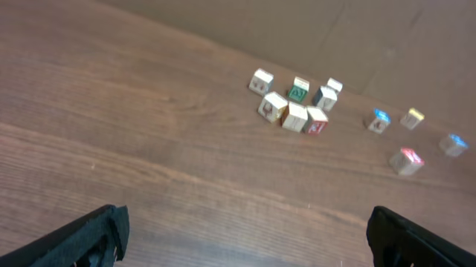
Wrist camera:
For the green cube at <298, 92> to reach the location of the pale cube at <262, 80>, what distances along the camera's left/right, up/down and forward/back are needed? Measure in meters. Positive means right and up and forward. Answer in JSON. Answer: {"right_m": -0.070, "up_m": 0.014, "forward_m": -0.034}
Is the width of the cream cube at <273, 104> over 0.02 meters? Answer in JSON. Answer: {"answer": true}
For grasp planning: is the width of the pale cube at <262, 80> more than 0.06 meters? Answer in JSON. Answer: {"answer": false}
